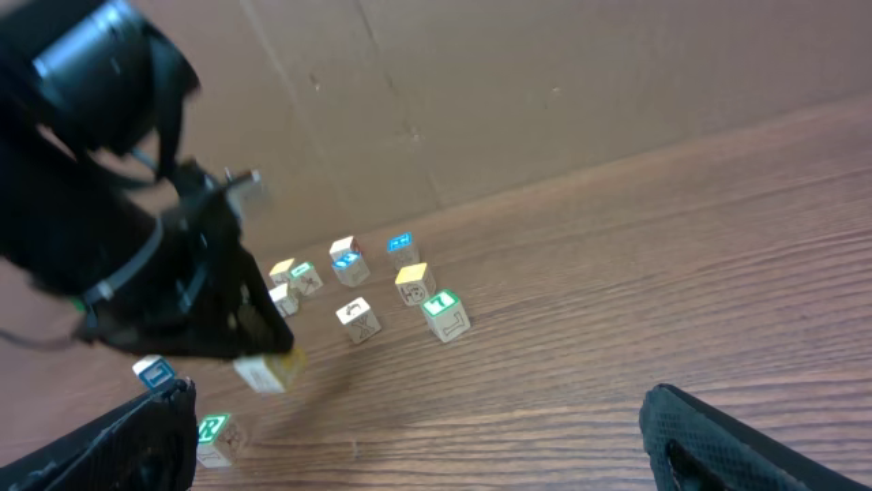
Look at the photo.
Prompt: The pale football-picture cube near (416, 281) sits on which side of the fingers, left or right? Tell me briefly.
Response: Left, I think.

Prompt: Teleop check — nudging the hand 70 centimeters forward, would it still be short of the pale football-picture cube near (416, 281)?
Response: no

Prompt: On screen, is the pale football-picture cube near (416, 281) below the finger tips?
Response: No.

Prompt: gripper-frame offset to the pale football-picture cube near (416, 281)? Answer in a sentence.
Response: Move 1.8 centimeters left, 14.7 centimeters down and 31.5 centimeters forward.

